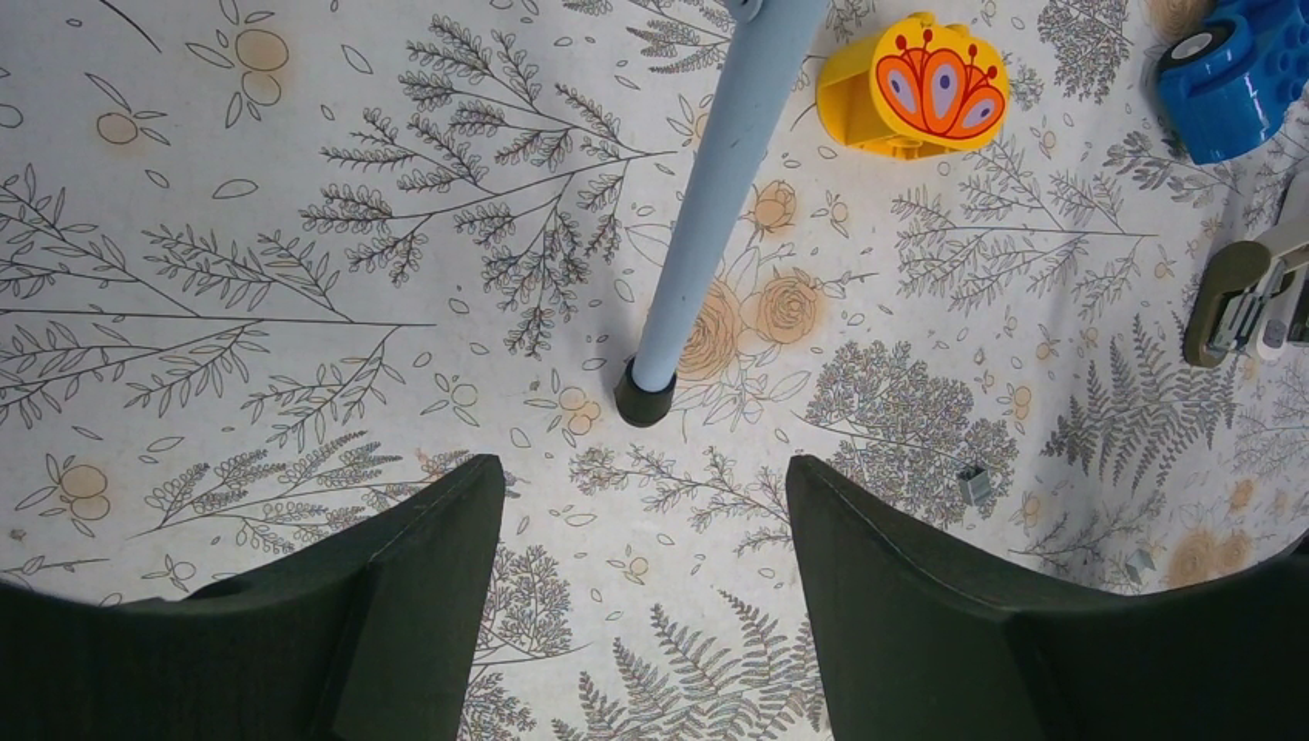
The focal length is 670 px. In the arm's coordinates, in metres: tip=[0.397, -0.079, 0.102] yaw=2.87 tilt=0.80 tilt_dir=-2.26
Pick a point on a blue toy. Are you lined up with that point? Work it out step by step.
Blue toy: pixel (1234, 70)
Going straight down, the gripper lands at: (551, 394)
Error right in the image ≈ 0.297 m
Error up in the image ≈ 0.130 m
Image right, in the arm's axes = (cos(yaw), sin(yaw)) = (cos(2.87), sin(2.87)) = (-0.963, 0.268)
Image up, in the arm's axes = (-sin(yaw), cos(yaw)) = (-0.268, -0.963)
Move = error right × image right + error up × image up = 0.297 × (-0.963, 0.268) + 0.130 × (-0.268, -0.963) = (-0.321, -0.046) m
New position = tip + move = (0.397, -0.079) + (-0.321, -0.046) = (0.076, -0.125) m
Distance to move = √((-0.321)² + (-0.046)²) = 0.324 m
Lined up (within 0.02 m)? 0.324 ≥ 0.02, so no
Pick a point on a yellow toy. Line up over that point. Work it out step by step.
Yellow toy: pixel (911, 101)
Going straight down, the gripper lands at: (551, 394)
Error right in the image ≈ 0.121 m
Error up in the image ≈ 0.101 m
Image right, in the arm's axes = (cos(yaw), sin(yaw)) = (cos(2.87), sin(2.87)) = (-0.963, 0.268)
Image up, in the arm's axes = (-sin(yaw), cos(yaw)) = (-0.268, -0.963)
Move = error right × image right + error up × image up = 0.121 × (-0.963, 0.268) + 0.101 × (-0.268, -0.963) = (-0.144, -0.065) m
New position = tip + move = (0.397, -0.079) + (-0.144, -0.065) = (0.253, -0.144) m
Distance to move = √((-0.144)² + (-0.065)²) = 0.158 m
Already lined up (within 0.02 m)? 0.158 ≥ 0.02, so no
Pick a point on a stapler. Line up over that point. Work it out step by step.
Stapler: pixel (1252, 301)
Going straight down, the gripper lands at: (551, 394)
Error right in the image ≈ 0.363 m
Error up in the image ≈ 0.027 m
Image right, in the arm's axes = (cos(yaw), sin(yaw)) = (cos(2.87), sin(2.87)) = (-0.963, 0.268)
Image up, in the arm's axes = (-sin(yaw), cos(yaw)) = (-0.268, -0.963)
Move = error right × image right + error up × image up = 0.363 × (-0.963, 0.268) + 0.027 × (-0.268, -0.963) = (-0.357, 0.071) m
New position = tip + move = (0.397, -0.079) + (-0.357, 0.071) = (0.040, -0.008) m
Distance to move = √((-0.357)² + 0.071²) = 0.364 m
Already lined up (within 0.02 m)? 0.364 ≥ 0.02, so no
